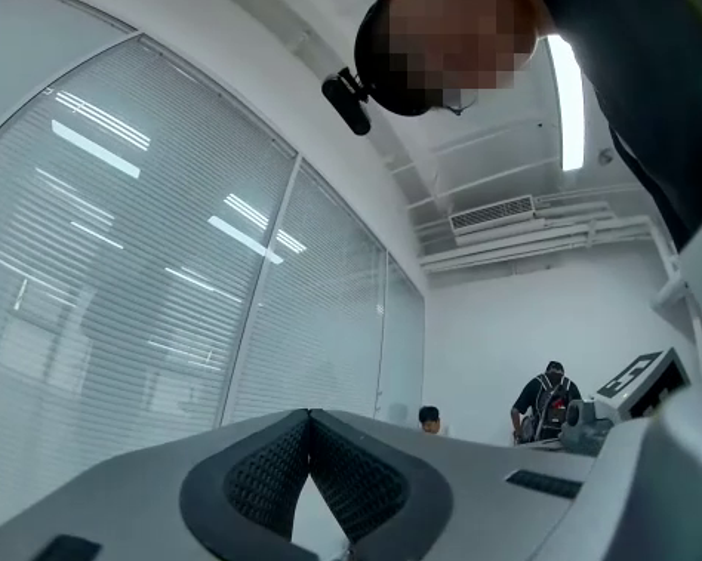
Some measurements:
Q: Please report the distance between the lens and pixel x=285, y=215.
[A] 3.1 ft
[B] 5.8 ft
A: [A] 3.1 ft
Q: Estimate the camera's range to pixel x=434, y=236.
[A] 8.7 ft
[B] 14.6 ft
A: [A] 8.7 ft
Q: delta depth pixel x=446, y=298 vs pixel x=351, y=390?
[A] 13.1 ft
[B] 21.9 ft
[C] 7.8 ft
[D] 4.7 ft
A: [D] 4.7 ft
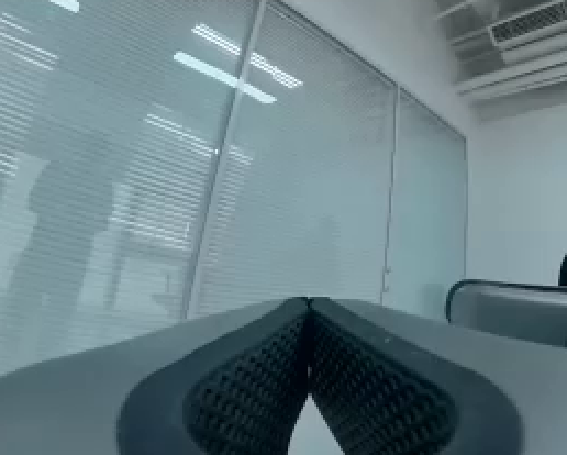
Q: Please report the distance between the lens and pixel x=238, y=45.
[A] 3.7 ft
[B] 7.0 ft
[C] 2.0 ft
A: [A] 3.7 ft
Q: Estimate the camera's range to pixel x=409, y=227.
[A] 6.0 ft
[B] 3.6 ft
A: [A] 6.0 ft
